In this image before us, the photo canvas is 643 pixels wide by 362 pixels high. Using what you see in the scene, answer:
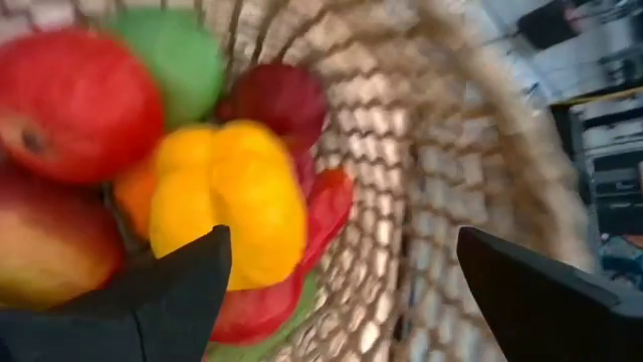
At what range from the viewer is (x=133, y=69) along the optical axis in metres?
0.18

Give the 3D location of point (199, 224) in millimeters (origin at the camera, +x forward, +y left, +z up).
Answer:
(153, 56, -20)

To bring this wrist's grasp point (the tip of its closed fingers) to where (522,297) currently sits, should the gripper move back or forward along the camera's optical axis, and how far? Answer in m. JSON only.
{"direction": "back", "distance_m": 0.031}

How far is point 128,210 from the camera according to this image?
0.19m

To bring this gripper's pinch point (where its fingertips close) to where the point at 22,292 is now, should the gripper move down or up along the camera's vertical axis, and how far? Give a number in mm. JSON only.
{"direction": "down", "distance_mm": 32}

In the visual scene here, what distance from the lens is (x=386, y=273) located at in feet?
0.92

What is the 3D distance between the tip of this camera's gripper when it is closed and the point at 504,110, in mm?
77

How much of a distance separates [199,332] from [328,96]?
0.788 feet

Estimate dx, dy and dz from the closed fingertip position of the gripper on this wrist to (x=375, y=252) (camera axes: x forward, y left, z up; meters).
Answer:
(0.186, -0.040, -0.045)

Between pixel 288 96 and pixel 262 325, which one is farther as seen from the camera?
pixel 288 96

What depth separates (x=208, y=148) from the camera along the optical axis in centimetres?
16.4

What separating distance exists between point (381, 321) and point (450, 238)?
0.310 feet

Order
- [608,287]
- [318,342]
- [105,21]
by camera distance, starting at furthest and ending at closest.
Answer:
[318,342] > [105,21] > [608,287]

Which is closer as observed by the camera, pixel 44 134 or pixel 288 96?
pixel 44 134

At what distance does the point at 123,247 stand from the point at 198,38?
0.14 m

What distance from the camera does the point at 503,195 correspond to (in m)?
0.16

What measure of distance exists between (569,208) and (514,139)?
0.113 ft

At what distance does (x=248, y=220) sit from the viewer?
0.483ft

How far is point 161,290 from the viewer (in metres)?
0.07

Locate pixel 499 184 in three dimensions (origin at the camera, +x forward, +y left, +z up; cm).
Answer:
(16.2, -9.0, -0.1)

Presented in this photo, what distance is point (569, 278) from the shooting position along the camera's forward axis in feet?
0.23

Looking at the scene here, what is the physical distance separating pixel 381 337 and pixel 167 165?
0.20m

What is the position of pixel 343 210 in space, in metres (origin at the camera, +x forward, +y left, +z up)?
(0.291, -0.021, -0.025)

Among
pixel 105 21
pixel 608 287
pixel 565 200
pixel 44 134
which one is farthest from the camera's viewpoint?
pixel 105 21

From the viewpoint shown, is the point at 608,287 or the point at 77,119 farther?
the point at 77,119

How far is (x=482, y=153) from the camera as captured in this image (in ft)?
0.56
